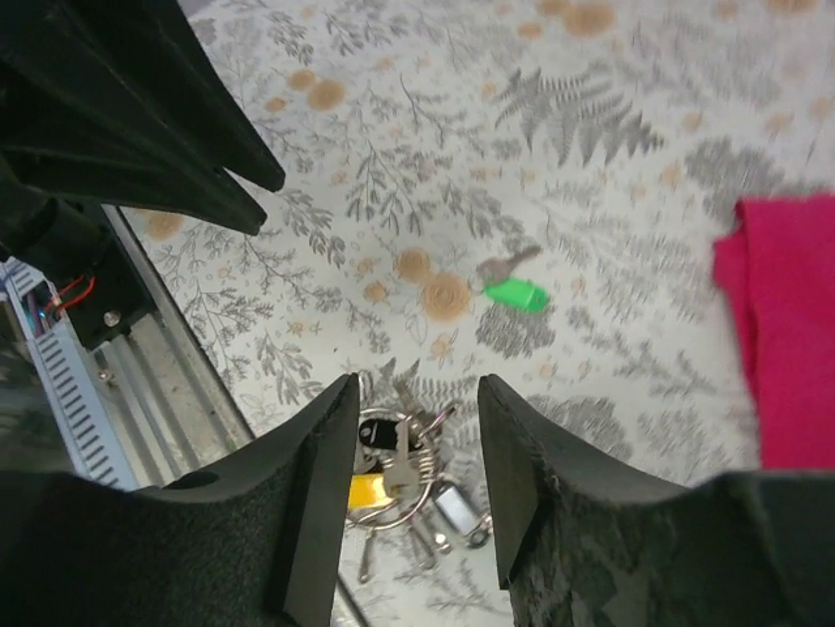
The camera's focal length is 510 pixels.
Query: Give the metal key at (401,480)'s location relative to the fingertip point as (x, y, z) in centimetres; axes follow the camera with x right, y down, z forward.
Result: (-1.3, 9.0, 19.6)
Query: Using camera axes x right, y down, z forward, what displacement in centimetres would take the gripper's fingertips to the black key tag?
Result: (-3.0, 6.2, 21.7)
